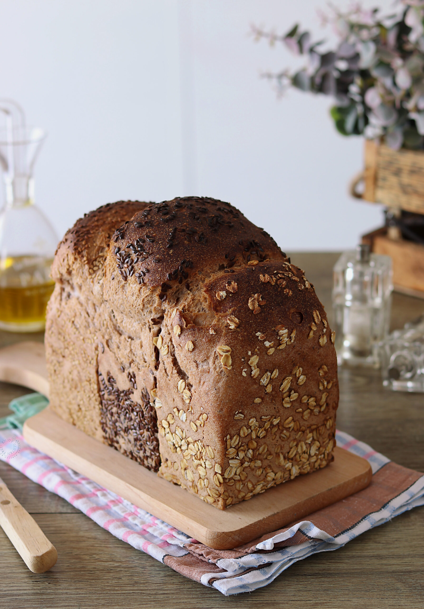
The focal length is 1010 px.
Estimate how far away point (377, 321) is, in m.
0.783
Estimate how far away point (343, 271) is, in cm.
78.8
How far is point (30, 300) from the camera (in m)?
0.846
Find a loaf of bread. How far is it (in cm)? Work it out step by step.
Position in the image: (192, 348)
Edges: (75, 226), (311, 472)
Apparent size = sqrt((311 - 75)**2 + (472 - 226)**2) = 341 px
True size ~ 19.5 cm
Distance from the camera = focal length * true size / apparent size = 1010 * 19.5 / 341 = 57.8 cm
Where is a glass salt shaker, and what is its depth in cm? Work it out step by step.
Position in the image: (362, 306)
Edges: (358, 365), (364, 243)
Apparent size = sqrt((364 - 358)**2 + (365 - 243)**2) = 122 px
True size ~ 9.5 cm
Distance from the camera = focal length * true size / apparent size = 1010 * 9.5 / 122 = 78.6 cm
